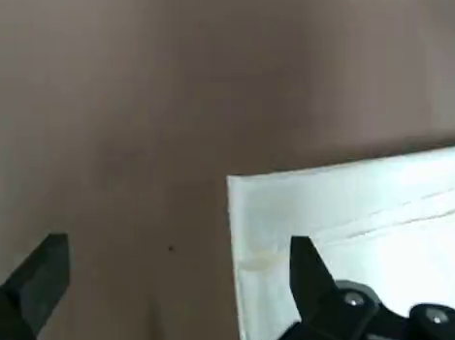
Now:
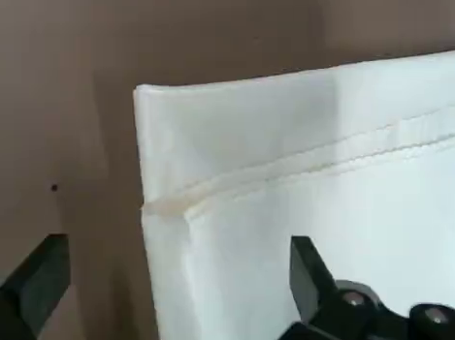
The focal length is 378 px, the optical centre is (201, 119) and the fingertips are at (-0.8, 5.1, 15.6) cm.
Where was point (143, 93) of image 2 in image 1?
[230, 179]
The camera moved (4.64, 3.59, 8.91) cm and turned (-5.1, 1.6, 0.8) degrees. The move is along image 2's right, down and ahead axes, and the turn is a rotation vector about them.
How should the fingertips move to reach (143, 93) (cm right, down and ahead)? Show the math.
Same point in image 1: (230, 179)
Lens distortion: small
Without the rotation = (230, 179) rotated by (5.1, -1.6, -0.8) degrees = (220, 144)
Disparity in x = 220 − 143 = 77 px
Pixels from centre = 220 − 201 = 19 px
Depth = (focal length × move right − pixels from centre × move ahead) / disparity = (378 × 4.64 − 19 × 8.91) / 77 = (1753.92 − 169.29) / 77 = 1584.63 / 77 = 20.6 cm
Right of the camera = (x − centre x) × depth / focal length = (143 − 201) × 20.6 / 378 = -3.2 cm
Down from the camera = (y − centre y) × depth / focal length = (93 − 119) × 20.6 / 378 = -1.4 cm
Offset = (right, down, depth) − fingertips = (-3.2, -1.4, 20.6) − (-0.8, 5.1, 15.6) = (-2.4, -6.5, 5.0) cm
Is that point where the fingertips would close? no
